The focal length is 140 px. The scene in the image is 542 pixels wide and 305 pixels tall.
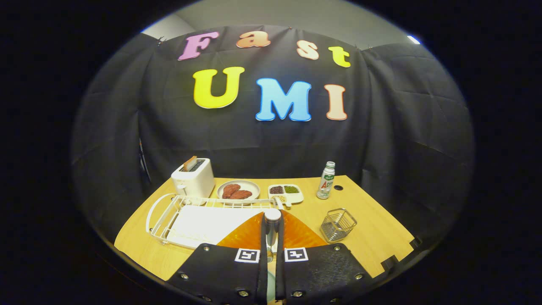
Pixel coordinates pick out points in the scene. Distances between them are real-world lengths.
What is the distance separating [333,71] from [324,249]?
3.806 feet

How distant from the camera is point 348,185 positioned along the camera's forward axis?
73.9 cm

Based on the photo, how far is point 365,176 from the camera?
94.9 cm

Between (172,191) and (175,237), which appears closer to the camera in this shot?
(175,237)

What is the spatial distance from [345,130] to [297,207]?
0.741m

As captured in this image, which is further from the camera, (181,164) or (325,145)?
(325,145)

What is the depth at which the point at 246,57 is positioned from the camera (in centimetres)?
65.5

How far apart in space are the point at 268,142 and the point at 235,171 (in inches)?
12.00

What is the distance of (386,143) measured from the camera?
2.525 feet

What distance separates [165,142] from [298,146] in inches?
35.58

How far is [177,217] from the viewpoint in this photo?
1.288 ft

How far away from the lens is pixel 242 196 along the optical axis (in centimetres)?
58.9

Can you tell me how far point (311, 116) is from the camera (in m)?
0.868

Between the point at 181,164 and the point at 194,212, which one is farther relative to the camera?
the point at 181,164

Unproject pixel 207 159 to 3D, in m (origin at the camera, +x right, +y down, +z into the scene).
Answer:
(-0.333, 0.008, 0.628)

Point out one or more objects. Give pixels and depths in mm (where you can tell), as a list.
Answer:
- orange plate (296,235)
- white dish rack (169,212)
- wooden table (372,237): 324 mm
- bottle (326,180): 581 mm
- small two-part dish (286,192): 648 mm
- wire basket (338,224)

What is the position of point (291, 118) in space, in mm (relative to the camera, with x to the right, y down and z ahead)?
(103, -288, 845)

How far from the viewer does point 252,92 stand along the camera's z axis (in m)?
0.746
